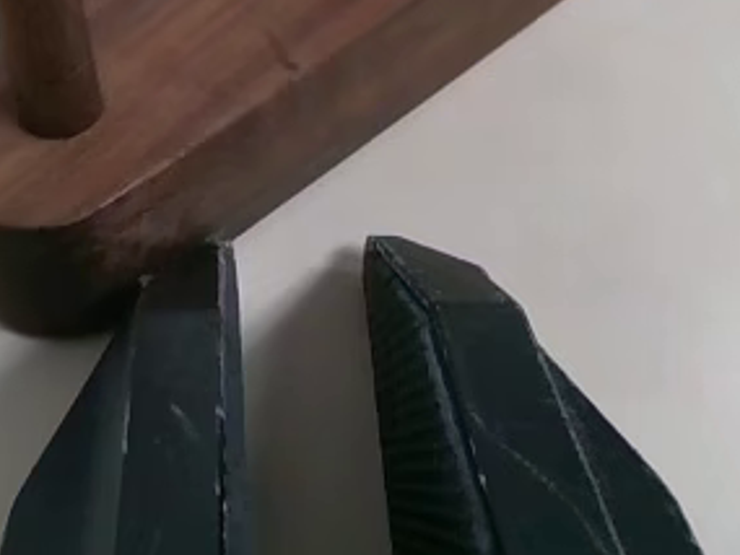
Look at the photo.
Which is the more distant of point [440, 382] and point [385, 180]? point [385, 180]
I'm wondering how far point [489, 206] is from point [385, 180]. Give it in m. approx. 0.012 m
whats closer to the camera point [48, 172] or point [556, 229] point [48, 172]
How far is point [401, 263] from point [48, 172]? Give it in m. approx. 0.033 m
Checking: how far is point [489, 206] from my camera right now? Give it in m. approx. 0.119 m
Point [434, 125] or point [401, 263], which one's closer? point [401, 263]
